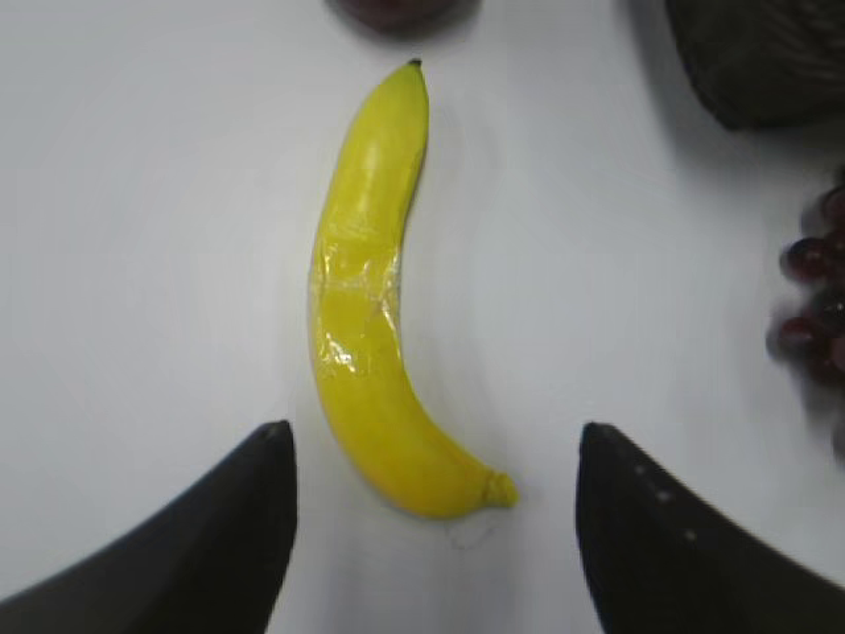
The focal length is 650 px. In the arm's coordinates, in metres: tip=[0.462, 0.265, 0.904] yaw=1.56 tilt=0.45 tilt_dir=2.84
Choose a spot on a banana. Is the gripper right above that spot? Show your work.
Banana: at (420, 469)
Where the gripper would land: (390, 412)
Gap right in the image ≈ 0.010 m
Gap up in the image ≈ -0.020 m
Image right, in the arm's axes = (cos(yaw), sin(yaw)) = (cos(1.56), sin(1.56)) = (0.011, 1.000)
Image up, in the arm's axes = (-sin(yaw), cos(yaw)) = (-1.000, 0.011)
Move = gap right * image right + gap up * image up = 0.010 * (0.011, 1.000) + (-0.020) * (-1.000, 0.011) = (0.020, 0.010) m
New position = tip + move = (0.462, 0.265) + (0.020, 0.010) = (0.482, 0.275) m
Distance to move = sqrt(0.020^2 + 0.010^2) = 0.022 m
Lined up (within 0.02 m)? 0.022 >= 0.02, so no
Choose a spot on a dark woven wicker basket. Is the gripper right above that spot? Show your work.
Dark woven wicker basket: at (763, 60)
Where the gripper would land: (390, 412)
Gap right in the image ≈ 0.122 m
Gap up in the image ≈ 0.122 m
Image right, in the arm's axes = (cos(yaw), sin(yaw)) = (cos(1.56), sin(1.56)) = (0.011, 1.000)
Image up, in the arm's axes = (-sin(yaw), cos(yaw)) = (-1.000, 0.011)
Move = gap right * image right + gap up * image up = 0.122 * (0.011, 1.000) + 0.122 * (-1.000, 0.011) = (-0.121, 0.123) m
New position = tip + move = (0.462, 0.265) + (-0.121, 0.123) = (0.341, 0.388) m
Distance to move = sqrt((-0.121)^2 + 0.123^2) = 0.173 m
Lined up (within 0.02 m)? 0.173 >= 0.02, so no
